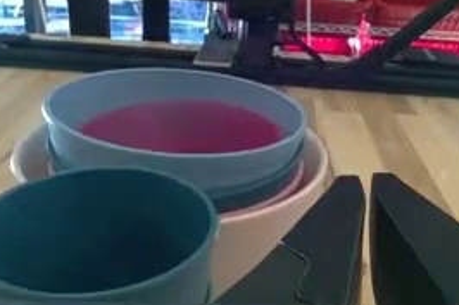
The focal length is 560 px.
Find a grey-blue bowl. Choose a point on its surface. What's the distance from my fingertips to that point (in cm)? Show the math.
Where the fingertips would meet: at (360, 207), depth ≈ 11.0 cm
Grey-blue bowl: at (106, 92), depth ≈ 37.0 cm
Ahead = object depth − fingertip depth = 37.0 − 11.0 = 26.0 cm
Right of the fingertips ≈ -14.4 cm
Down from the fingertips ≈ -3.1 cm
Straight-line distance = √(ahead² + right² + down²) = √(26.0² + (-14.4)² + (-3.1)²) = 29.9 cm
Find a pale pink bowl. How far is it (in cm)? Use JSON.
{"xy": [256, 226], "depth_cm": 27.8}
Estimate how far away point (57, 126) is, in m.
0.279
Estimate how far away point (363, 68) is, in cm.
82.7
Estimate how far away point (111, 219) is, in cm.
22.1
